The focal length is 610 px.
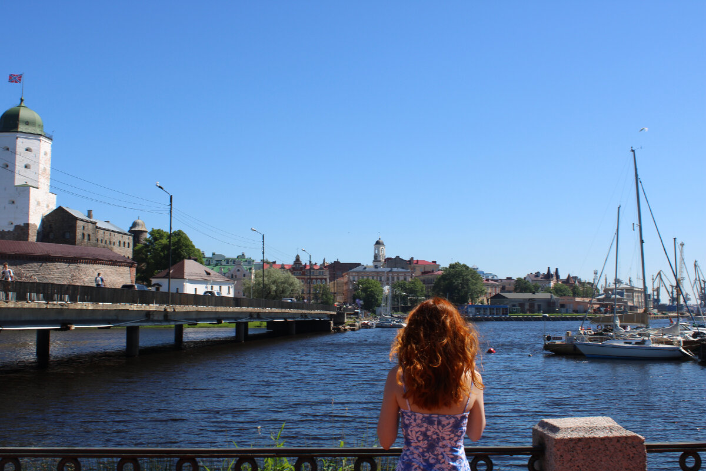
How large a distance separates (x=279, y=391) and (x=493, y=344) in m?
50.3

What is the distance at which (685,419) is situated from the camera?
82.3 ft

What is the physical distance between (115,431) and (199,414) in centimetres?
411

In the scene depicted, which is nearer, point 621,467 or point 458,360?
point 458,360

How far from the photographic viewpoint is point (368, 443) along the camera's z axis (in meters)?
17.1

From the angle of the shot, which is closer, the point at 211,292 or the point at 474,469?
the point at 474,469

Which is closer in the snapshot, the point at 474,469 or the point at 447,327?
the point at 447,327

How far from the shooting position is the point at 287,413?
24156mm

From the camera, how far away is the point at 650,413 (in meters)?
26.2

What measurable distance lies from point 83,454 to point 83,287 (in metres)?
29.9

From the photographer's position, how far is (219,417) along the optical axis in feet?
75.7

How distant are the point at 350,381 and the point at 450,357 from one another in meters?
31.8

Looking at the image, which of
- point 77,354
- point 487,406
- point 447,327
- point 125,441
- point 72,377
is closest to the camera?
point 447,327

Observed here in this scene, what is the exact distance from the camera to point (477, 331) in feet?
15.0

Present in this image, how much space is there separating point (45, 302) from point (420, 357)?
97.6ft

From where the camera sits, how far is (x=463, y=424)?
4078 mm

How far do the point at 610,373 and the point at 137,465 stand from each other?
40.2m

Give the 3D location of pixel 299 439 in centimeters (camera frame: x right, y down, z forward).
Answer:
(-173, 654, 1955)

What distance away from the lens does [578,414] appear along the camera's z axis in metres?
25.2

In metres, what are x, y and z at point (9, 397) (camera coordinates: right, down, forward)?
(-14.66, 6.92, 26.02)

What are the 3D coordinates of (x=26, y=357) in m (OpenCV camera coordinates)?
(-24.02, 8.93, 44.78)

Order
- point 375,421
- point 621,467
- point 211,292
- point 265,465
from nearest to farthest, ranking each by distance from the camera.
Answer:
point 621,467 < point 265,465 < point 375,421 < point 211,292

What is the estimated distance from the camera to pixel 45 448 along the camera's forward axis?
5195 millimetres
